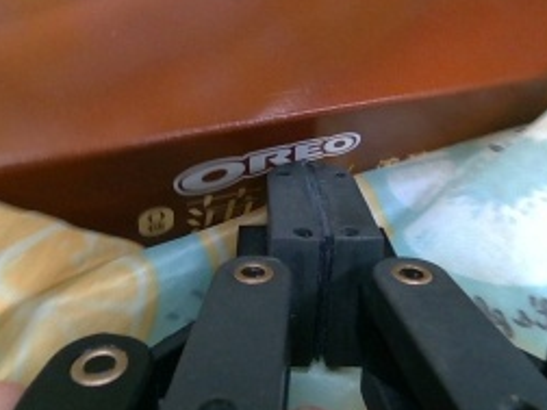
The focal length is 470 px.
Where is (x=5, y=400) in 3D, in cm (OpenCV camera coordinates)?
(-3.6, 2.6, 6.2)

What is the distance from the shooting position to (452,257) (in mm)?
111

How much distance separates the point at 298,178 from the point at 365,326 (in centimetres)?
4.3

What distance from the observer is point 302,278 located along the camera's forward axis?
0.085 meters

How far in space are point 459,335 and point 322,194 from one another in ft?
0.151

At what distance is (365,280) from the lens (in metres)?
0.077

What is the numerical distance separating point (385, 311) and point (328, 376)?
0.033 meters

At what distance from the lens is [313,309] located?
0.086 metres

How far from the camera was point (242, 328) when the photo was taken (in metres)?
0.063

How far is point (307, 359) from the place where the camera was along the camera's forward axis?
91 millimetres

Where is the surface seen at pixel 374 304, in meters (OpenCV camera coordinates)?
(0.016, 0.015, 0.073)

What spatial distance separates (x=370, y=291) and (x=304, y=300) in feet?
0.049

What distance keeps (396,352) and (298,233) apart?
0.029 meters

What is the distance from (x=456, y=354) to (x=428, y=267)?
21 millimetres

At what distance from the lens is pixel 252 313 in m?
0.065

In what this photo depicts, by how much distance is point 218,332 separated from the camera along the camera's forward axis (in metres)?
0.062

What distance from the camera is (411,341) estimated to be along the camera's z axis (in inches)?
2.40

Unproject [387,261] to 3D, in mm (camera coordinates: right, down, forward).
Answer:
(19, 9, 78)
